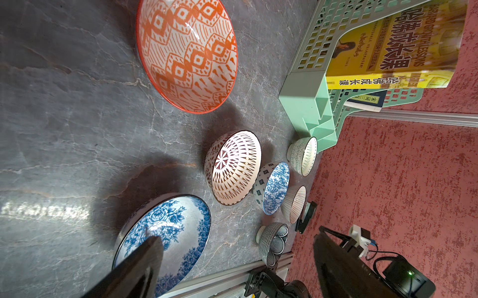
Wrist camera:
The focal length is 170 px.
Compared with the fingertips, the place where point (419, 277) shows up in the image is lower.
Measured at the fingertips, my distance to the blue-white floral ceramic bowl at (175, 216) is 0.178 metres.
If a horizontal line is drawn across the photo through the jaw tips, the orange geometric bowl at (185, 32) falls above it.
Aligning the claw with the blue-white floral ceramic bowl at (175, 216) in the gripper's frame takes 0.089 metres left and 0.105 metres down.
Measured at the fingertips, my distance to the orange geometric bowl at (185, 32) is 0.218 metres.
